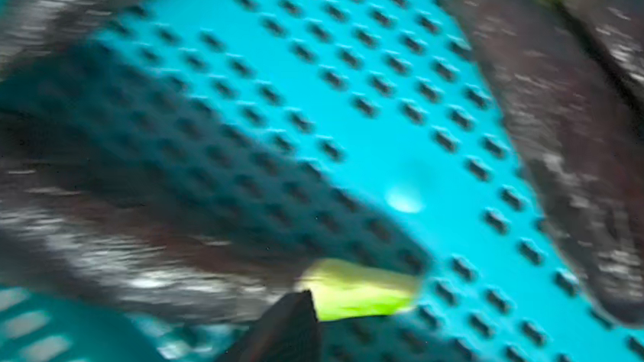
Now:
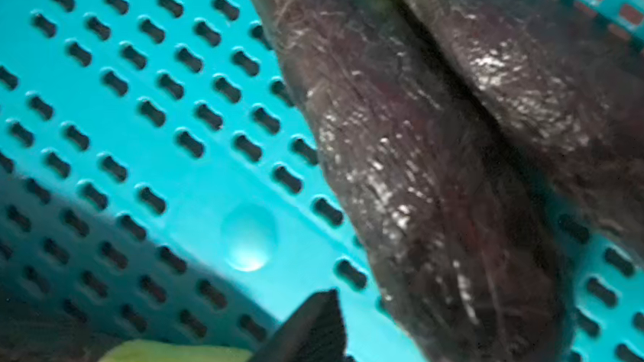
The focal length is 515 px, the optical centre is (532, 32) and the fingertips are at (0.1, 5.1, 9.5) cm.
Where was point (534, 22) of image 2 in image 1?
out of view
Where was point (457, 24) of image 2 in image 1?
[612, 22]
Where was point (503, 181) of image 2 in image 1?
out of view
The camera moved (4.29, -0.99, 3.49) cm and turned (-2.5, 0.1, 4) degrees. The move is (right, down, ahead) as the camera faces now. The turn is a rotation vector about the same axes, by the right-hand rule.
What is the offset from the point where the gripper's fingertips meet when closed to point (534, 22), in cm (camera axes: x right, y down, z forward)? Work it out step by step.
In image 1: out of view, so can't triangulate
Estimated depth ≈ 12.6 cm
Right of the camera = (x - centre x) * depth / focal length = (534 - 532) * 12.6 / 515 = 0.0 cm
Down from the camera = (y - centre y) * depth / focal length = (22 - 32) * 12.6 / 515 = -0.2 cm
From the fingertips = (right, down, depth) - fingertips = (0.0, -0.2, 12.6) - (0.1, 5.1, 9.5) = (-0.1, -5.3, 3.1) cm
Would closing now pinch that exact spot? no
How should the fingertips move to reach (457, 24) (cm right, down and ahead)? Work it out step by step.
In image 1: (612, 22)
Lens distortion: small
Corrected for the turn = (612, 22) rotated by (2.5, -0.1, -4) degrees = (610, -6)
Disparity in x = 610 - 457 = 153 px
Pixels from centre = 610 - 532 = 78 px
Depth = (focal length * move right - pixels from centre * move ahead) / disparity = (515 * 4.29 - 78 * 3.49) / 153 = (2209.35 - 272.22) / 153 = 1937.13 / 153 = 12.7 cm
Right of the camera = (x - centre x) * depth / focal length = (457 - 532) * 12.7 / 515 = -1.8 cm
Down from the camera = (y - centre y) * depth / focal length = (24 - 32) * 12.7 / 515 = -0.2 cm
From the fingertips = (right, down, depth) - fingertips = (-1.8, -0.2, 12.7) - (0.1, 5.1, 9.5) = (-1.9, -5.3, 3.2) cm
Would closing now pinch that exact spot? no
